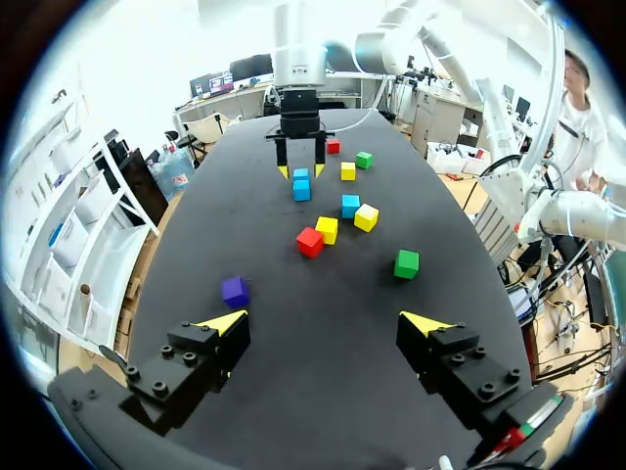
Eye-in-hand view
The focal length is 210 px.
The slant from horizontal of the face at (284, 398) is 0 deg.
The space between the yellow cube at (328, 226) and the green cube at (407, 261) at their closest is 0.098 metres.
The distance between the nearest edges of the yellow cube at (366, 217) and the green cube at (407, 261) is 0.070 metres.
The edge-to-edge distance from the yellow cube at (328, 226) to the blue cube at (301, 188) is 0.081 metres.
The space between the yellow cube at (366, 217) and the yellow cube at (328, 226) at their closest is 0.034 metres.
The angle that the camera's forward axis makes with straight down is 40 deg.
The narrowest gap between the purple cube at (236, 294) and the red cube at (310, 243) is 0.097 metres.
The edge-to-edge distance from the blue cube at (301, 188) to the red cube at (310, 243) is 0.101 metres.
